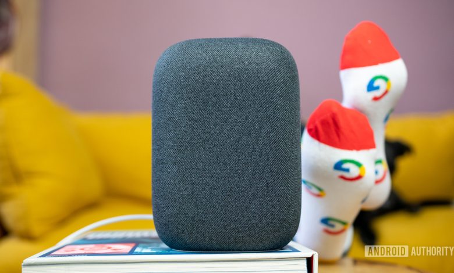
| grip width for the gray fabric speaker at pixel (227, 146) (m) | 0.120 |
| the gray fabric speaker at pixel (227, 146) camera distance (m) | 0.546 |
| distance the gray fabric speaker at pixel (227, 146) to the pair of socks at pixel (349, 143) (m) | 0.129 |
| the pair of socks depth estimate (m) | 0.608 |
| the gray fabric speaker at pixel (227, 146) len (m) | 0.176 |
